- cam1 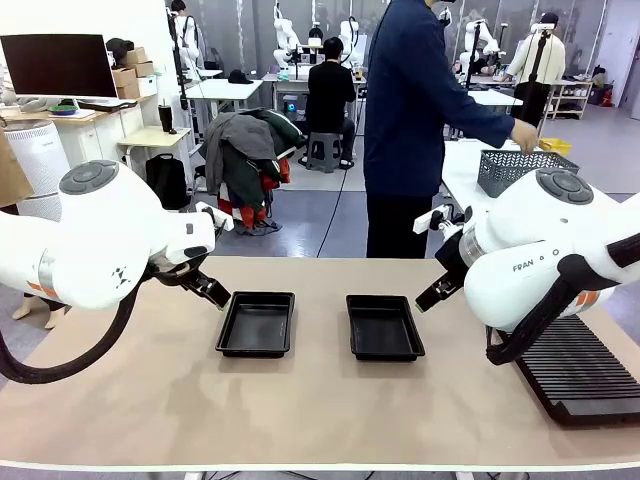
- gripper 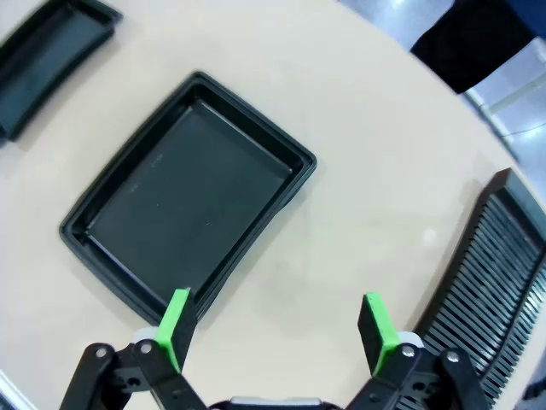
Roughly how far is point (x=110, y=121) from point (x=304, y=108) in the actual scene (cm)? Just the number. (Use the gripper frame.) 19.4
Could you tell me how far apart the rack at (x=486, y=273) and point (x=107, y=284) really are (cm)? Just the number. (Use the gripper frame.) 37.1
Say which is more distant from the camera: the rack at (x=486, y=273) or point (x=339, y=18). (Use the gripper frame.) point (x=339, y=18)
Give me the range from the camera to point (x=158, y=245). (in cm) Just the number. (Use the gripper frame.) 25.0
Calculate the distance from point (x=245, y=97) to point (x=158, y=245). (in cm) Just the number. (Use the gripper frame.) 16.1
